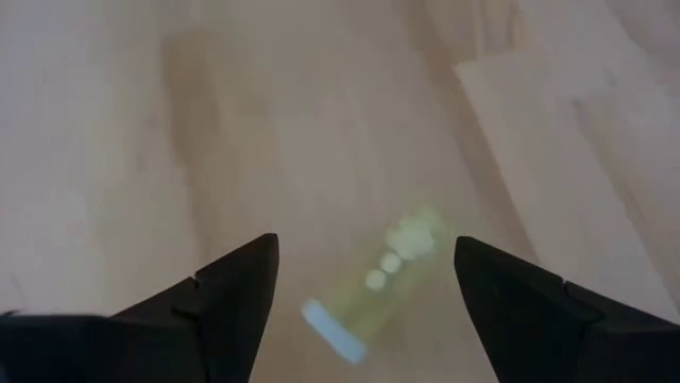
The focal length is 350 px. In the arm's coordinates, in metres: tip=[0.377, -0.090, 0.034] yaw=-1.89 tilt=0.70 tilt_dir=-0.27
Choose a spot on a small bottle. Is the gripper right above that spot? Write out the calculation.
Small bottle: pixel (347, 315)
Spot straight below the gripper: (371, 270)
Error right in the picture ≈ -0.010 m
Error up in the picture ≈ -0.018 m
Picture right, in the arm's axes = (cos(yaw), sin(yaw)) = (cos(-1.89), sin(-1.89)) = (-0.314, -0.949)
Picture up, in the arm's axes = (-sin(yaw), cos(yaw)) = (0.949, -0.314)
Move = error right × picture right + error up × picture up = -0.010 × (-0.314, -0.949) + (-0.018) × (0.949, -0.314) = (-0.014, 0.015) m
Target = tip + move = (0.377, -0.090) + (-0.014, 0.015) = (0.363, -0.075) m
Length of the move = √((-0.014)² + 0.015²) = 0.021 m
Lined up (within 0.02 m)? 0.021 ≥ 0.02, so no
